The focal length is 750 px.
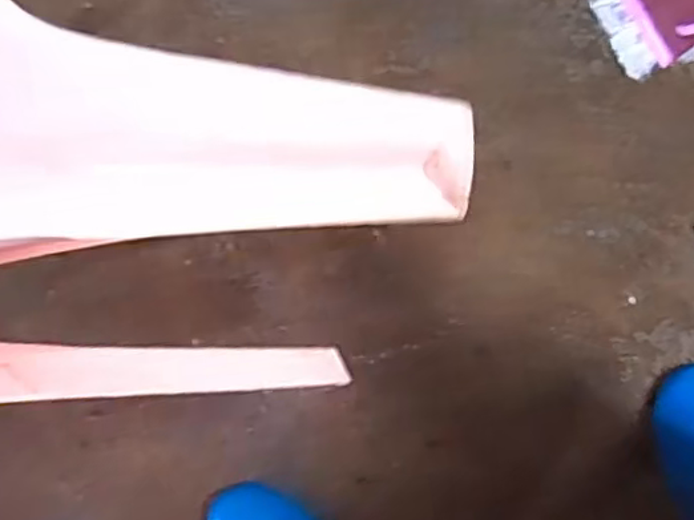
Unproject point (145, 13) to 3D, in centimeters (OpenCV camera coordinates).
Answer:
(-23.2, -29.1, 92.5)

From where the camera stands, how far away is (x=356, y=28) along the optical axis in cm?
89.1

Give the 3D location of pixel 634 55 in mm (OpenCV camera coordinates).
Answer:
(149, -106, 367)

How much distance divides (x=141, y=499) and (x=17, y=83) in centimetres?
50.7

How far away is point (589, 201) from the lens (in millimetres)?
774

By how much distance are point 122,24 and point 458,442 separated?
0.613 m

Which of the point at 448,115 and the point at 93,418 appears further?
the point at 93,418

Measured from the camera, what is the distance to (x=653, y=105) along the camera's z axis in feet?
2.586

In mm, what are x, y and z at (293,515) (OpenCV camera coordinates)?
(-46, 236, 721)

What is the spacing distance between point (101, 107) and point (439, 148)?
18.2cm

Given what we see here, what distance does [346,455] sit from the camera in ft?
2.452

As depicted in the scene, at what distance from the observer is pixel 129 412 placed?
774mm

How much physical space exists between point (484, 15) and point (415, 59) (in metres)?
0.097

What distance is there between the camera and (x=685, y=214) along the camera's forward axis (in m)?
0.744

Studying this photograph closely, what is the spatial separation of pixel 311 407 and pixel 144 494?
0.177m

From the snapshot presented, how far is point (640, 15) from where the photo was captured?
0.356 metres

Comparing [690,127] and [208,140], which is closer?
[208,140]

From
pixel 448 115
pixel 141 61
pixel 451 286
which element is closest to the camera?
pixel 141 61

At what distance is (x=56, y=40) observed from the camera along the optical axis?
373 millimetres

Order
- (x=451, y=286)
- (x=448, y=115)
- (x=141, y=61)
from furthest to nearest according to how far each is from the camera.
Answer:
(x=451, y=286) > (x=448, y=115) > (x=141, y=61)

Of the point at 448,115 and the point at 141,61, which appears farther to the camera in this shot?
the point at 448,115

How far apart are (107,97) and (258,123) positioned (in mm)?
79

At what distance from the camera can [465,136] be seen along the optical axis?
43.9cm
